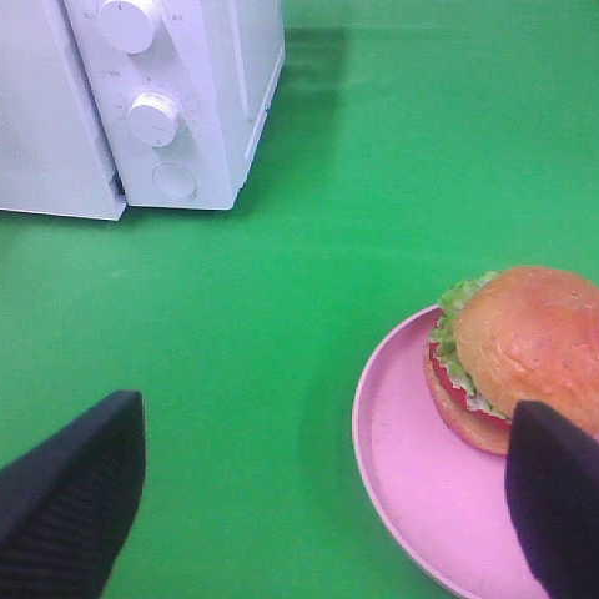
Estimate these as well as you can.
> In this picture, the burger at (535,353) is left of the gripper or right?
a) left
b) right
b) right
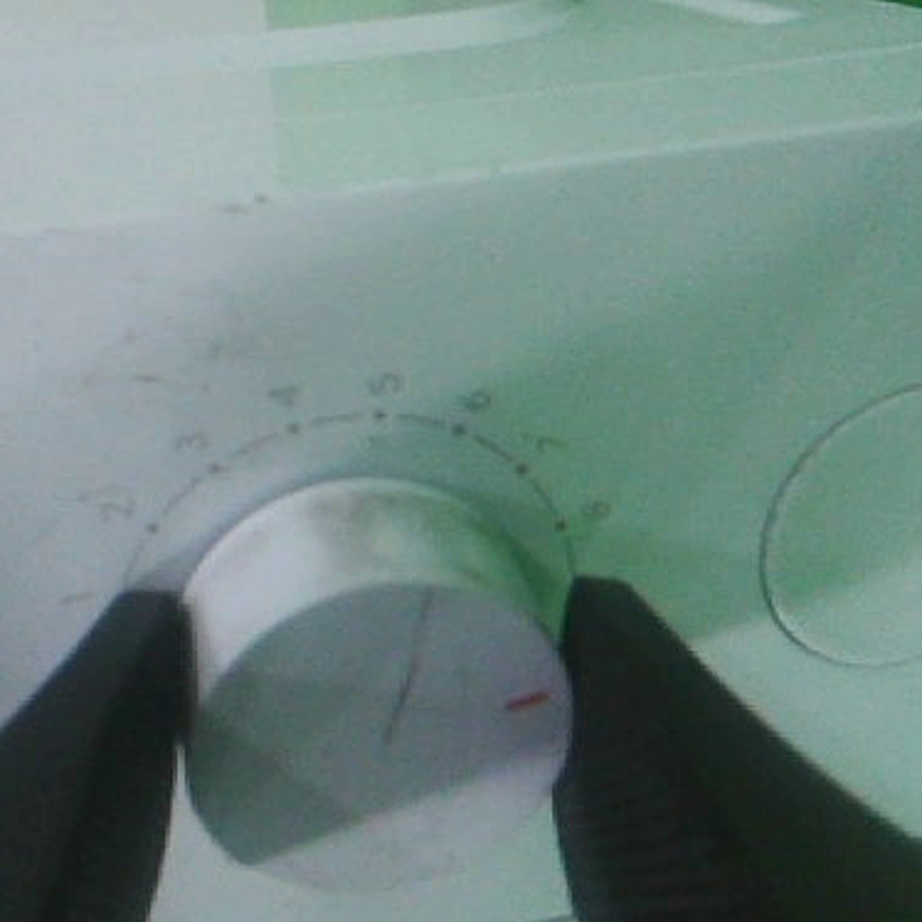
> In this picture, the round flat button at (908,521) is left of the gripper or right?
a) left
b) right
b) right
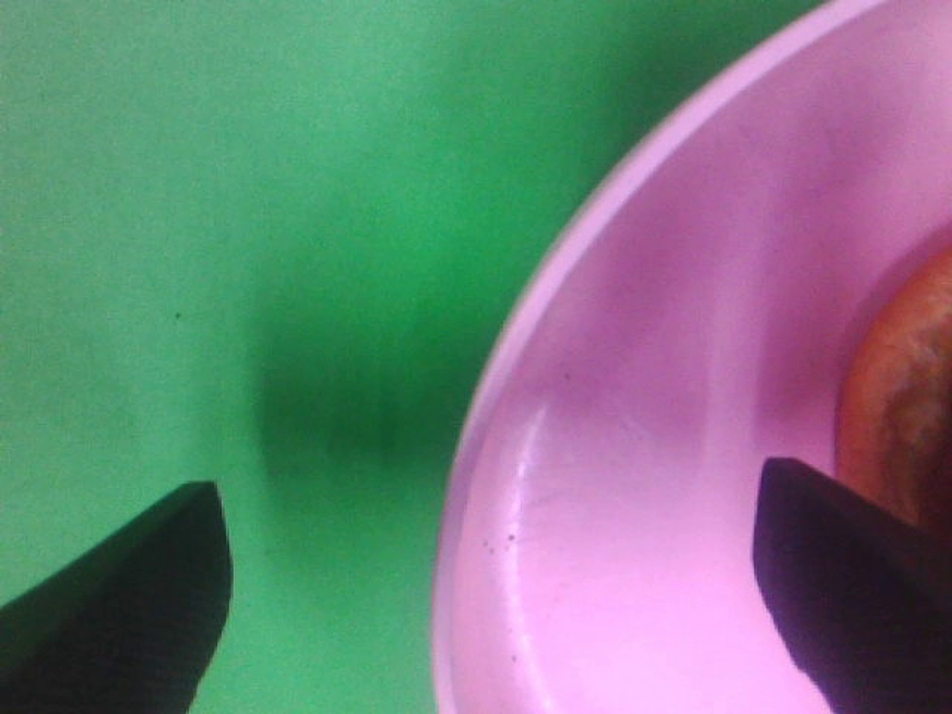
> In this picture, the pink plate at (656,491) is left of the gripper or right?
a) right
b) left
a) right
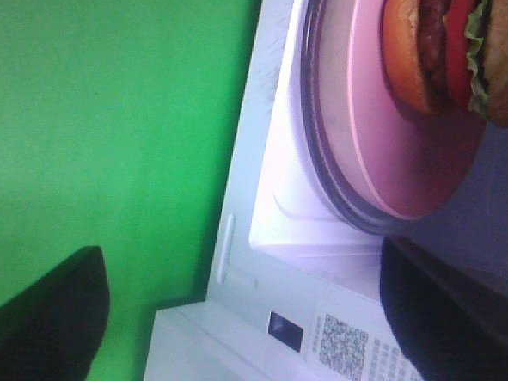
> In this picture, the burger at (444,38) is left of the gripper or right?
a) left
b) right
b) right
